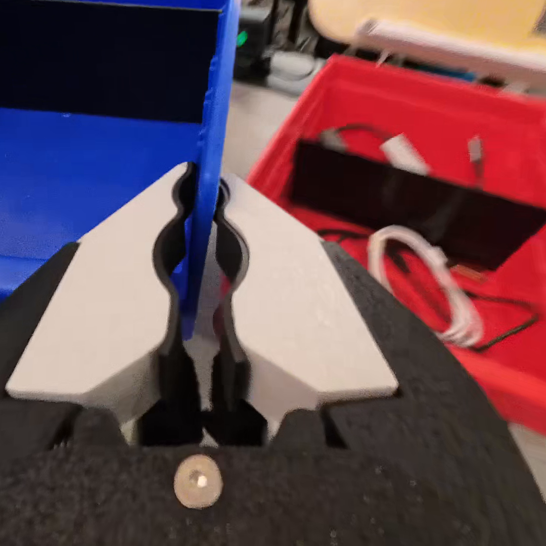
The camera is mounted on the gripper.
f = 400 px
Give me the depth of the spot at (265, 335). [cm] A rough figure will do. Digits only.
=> 8
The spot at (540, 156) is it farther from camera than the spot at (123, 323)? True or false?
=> true
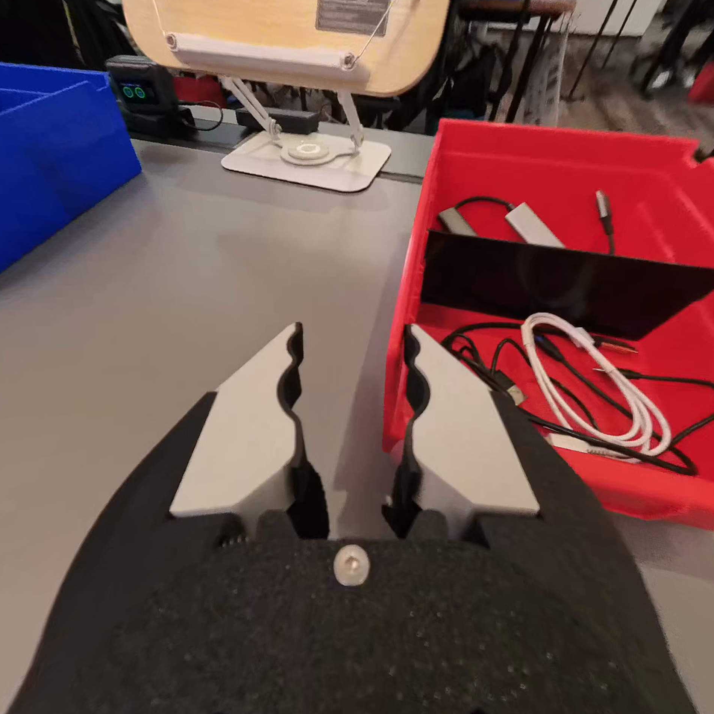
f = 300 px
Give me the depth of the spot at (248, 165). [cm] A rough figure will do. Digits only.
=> 44
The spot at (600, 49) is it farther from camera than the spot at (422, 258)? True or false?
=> true
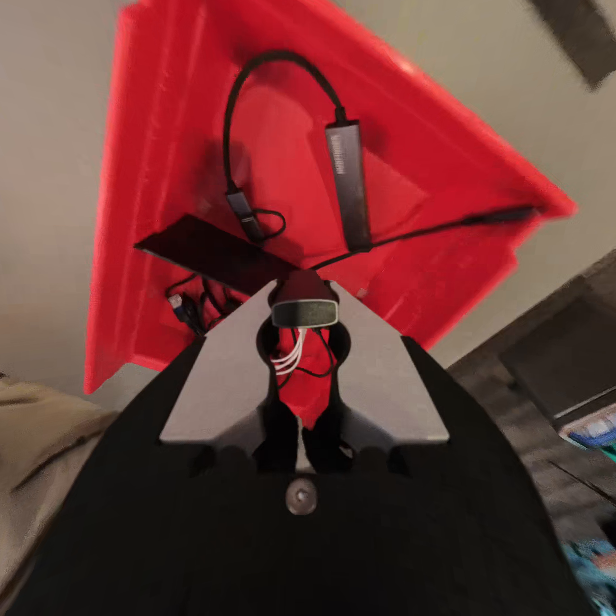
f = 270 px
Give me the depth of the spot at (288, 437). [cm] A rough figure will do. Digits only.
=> 16
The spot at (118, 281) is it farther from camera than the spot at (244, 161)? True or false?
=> false
